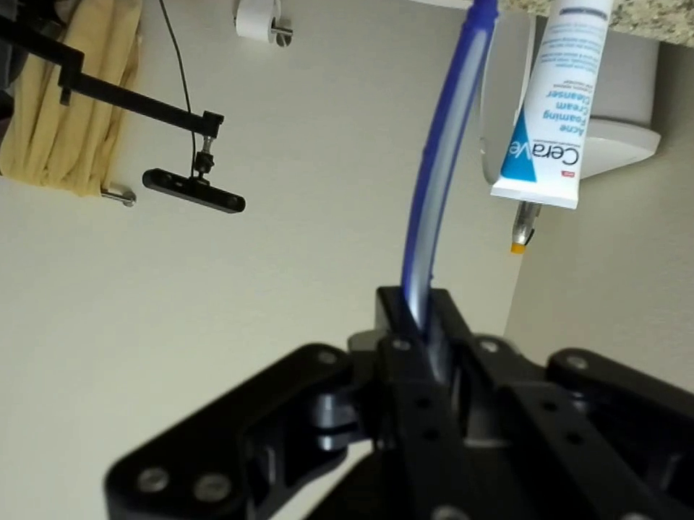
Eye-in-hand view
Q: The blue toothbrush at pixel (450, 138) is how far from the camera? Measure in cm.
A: The depth is 15.3 cm.
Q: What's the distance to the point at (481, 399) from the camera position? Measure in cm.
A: Approximately 12.1 cm.
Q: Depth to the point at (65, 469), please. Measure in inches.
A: 66.1 in or so.
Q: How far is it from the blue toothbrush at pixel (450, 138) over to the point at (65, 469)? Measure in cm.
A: Looks like 192.9 cm.
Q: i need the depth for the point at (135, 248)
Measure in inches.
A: The point at (135, 248) sits about 66.5 in away.
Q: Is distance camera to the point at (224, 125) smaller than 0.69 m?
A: nope
